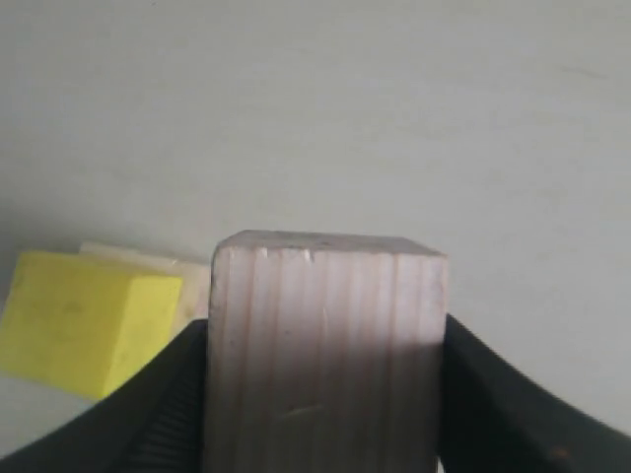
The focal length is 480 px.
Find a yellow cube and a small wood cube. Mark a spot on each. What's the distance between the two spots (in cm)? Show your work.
Yellow cube: pixel (86, 319), depth ~ 22.7 cm
Small wood cube: pixel (327, 322), depth ~ 9.6 cm
Gap across the image ~ 11.1 cm
Depth gap = 22.7 - 9.6 = 13.1 cm
Total distance = sqrt(gap across the image**2 + depth gap**2) = sqrt(11.1**2 + 13.1**2) = 17.2 cm
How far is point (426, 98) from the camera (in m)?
0.368
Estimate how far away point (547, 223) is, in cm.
34.2
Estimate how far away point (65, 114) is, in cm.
40.1
